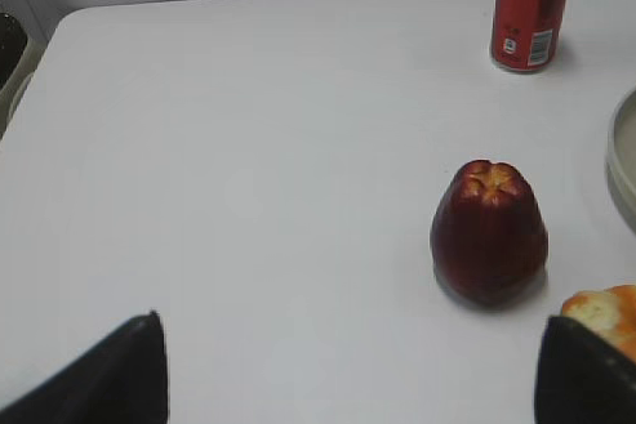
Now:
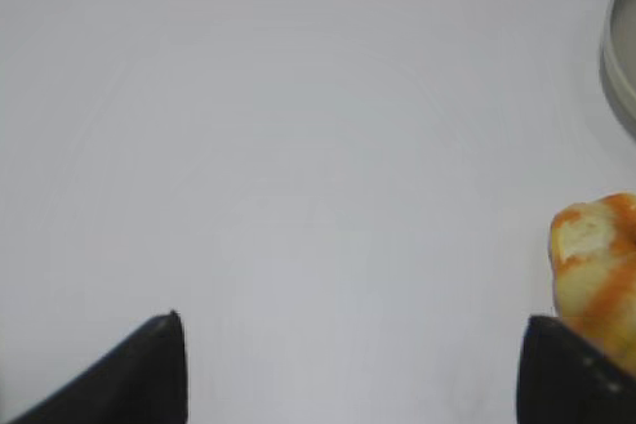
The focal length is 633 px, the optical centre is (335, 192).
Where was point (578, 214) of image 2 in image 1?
[586, 298]
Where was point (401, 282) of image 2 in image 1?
[417, 358]
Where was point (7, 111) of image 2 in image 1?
[65, 191]
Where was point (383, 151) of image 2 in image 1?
[403, 238]
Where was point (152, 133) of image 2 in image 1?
[193, 214]
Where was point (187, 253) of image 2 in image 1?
[216, 321]
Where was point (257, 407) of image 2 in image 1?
out of view
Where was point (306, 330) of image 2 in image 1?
[323, 398]
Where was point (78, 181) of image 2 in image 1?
[122, 253]
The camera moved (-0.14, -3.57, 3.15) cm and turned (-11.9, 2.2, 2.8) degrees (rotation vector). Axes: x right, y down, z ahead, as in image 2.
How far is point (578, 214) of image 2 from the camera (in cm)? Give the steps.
In image 1: (586, 298)
Lens distortion: small
With the camera's turn undone = (586, 298) rotated by (11.9, -2.2, -2.8) degrees = (557, 154)
Disparity in y = 154 - 214 = -60 px
Pixels from centre = 154 - 192 = -38 px
Depth = (focal length * move down - pixels from centre * move ahead) / disparity = (633 * (-3.57) - (-38) * 3.15) / (-60) = (-2259.81 - (-119.7)) / (-60) = -2140.11 / (-60) = 35.7 cm
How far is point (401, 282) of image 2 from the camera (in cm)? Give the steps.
In image 1: (417, 358)
Lens distortion: small
With the camera's turn undone = (417, 358) rotated by (11.9, -2.2, -2.8) degrees = (395, 219)
Disparity in y = 219 - 282 = -63 px
Pixels from centre = 219 - 192 = 27 px
Depth = (focal length * move down - pixels from centre * move ahead) / disparity = (633 * (-3.57) - 27 * 3.15) / (-63) = (-2259.81 - 85.05) / (-63) = -2344.86 / (-63) = 37.2 cm
